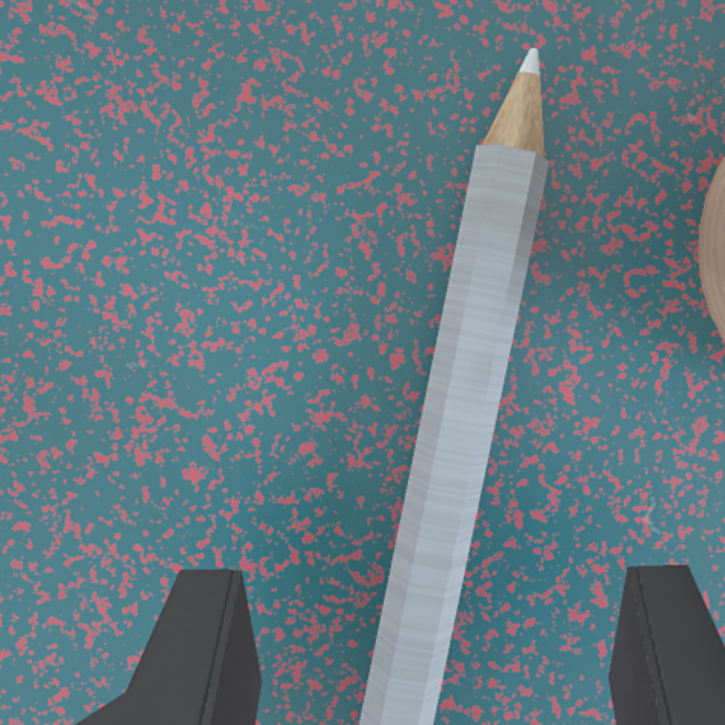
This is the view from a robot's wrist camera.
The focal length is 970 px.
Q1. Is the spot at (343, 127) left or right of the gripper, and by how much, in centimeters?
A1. 1.2 centimeters left.

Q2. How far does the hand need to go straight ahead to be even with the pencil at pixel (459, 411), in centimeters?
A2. ~3.3 centimeters.

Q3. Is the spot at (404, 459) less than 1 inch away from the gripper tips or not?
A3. No.

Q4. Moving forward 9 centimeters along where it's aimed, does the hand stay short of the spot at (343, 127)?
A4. No.

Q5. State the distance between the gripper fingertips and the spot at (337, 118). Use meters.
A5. ~0.072 meters.

